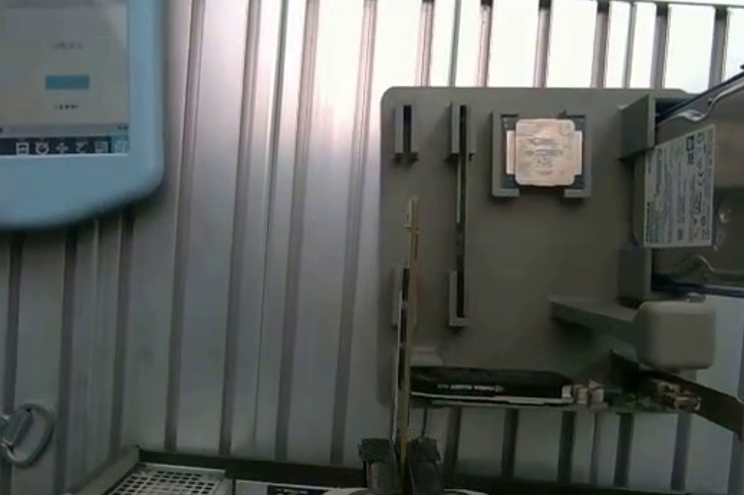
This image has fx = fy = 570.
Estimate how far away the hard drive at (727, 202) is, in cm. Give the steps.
Real span ≈ 10.3 cm
Endpoints: (727, 82), (727, 290)
Apparent span = 290 − 82 = 208 px
Distance from the camera = focal length × real span / apparent span = 570 × 10.3 / 208 = 28.2 cm
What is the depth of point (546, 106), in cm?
37.6
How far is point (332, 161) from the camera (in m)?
0.389
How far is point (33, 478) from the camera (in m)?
0.398
